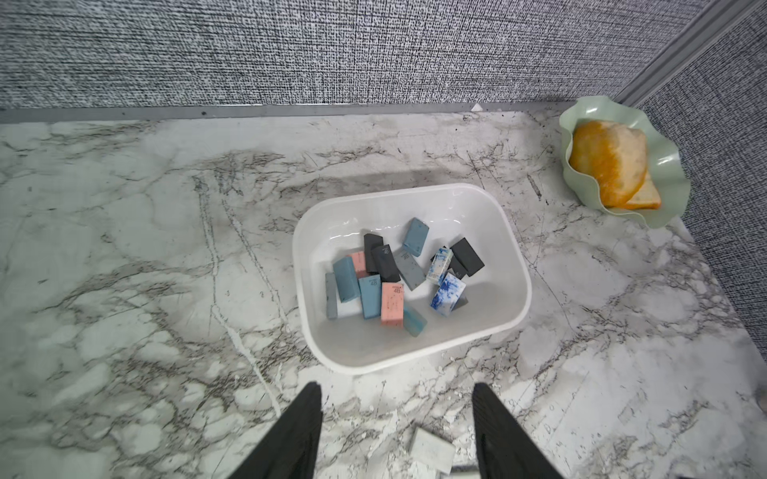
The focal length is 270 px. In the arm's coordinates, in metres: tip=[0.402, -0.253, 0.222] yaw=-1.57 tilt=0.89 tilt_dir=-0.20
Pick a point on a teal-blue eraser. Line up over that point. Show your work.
Teal-blue eraser: pixel (371, 282)
Going straight down, the gripper lands at: (351, 378)
Error right in the image ≈ 0.022 m
Error up in the image ≈ 0.089 m
Image right, in the arm's axes = (cos(yaw), sin(yaw)) = (cos(-1.57), sin(-1.57)) = (0.001, -1.000)
Image up, in the arm's axes = (-sin(yaw), cos(yaw)) = (1.000, 0.001)
Move = error right * image right + error up * image up = 0.022 * (0.001, -1.000) + 0.089 * (1.000, 0.001) = (0.089, -0.022) m
Goal = tip + move = (0.402, -0.253) + (0.089, -0.022) = (0.491, -0.275) m
Length of the move = sqrt(0.089^2 + (-0.022)^2) = 0.092 m
Lined up already (within 0.02 m)? 0.092 >= 0.02, so no
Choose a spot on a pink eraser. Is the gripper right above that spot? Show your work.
Pink eraser: pixel (392, 291)
Going straight down, the gripper lands at: (351, 378)
Error right in the image ≈ 0.044 m
Error up in the image ≈ 0.078 m
Image right, in the arm's axes = (cos(yaw), sin(yaw)) = (cos(-1.57), sin(-1.57)) = (0.001, -1.000)
Image up, in the arm's axes = (-sin(yaw), cos(yaw)) = (1.000, 0.001)
Move = error right * image right + error up * image up = 0.044 * (0.001, -1.000) + 0.078 * (1.000, 0.001) = (0.078, -0.044) m
Goal = tip + move = (0.402, -0.253) + (0.078, -0.044) = (0.480, -0.297) m
Length of the move = sqrt(0.078^2 + (-0.044)^2) = 0.090 m
Lined up (within 0.02 m)? 0.090 >= 0.02, so no
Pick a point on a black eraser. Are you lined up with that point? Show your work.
Black eraser: pixel (464, 253)
Going straight down, the gripper lands at: (351, 378)
Error right in the image ≈ 0.143 m
Error up in the image ≈ 0.133 m
Image right, in the arm's axes = (cos(yaw), sin(yaw)) = (cos(-1.57), sin(-1.57)) = (0.001, -1.000)
Image up, in the arm's axes = (-sin(yaw), cos(yaw)) = (1.000, 0.001)
Move = error right * image right + error up * image up = 0.143 * (0.001, -1.000) + 0.133 * (1.000, 0.001) = (0.133, -0.143) m
Goal = tip + move = (0.402, -0.253) + (0.133, -0.143) = (0.535, -0.396) m
Length of the move = sqrt(0.133^2 + (-0.143)^2) = 0.195 m
Lined up (within 0.02 m)? 0.195 >= 0.02, so no
